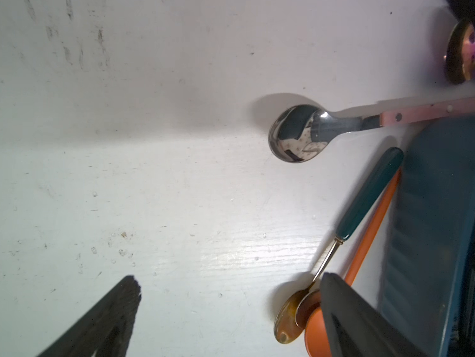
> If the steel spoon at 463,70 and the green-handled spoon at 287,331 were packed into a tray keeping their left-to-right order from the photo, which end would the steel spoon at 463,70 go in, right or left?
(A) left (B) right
B
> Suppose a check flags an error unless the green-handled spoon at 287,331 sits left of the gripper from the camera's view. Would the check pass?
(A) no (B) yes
A
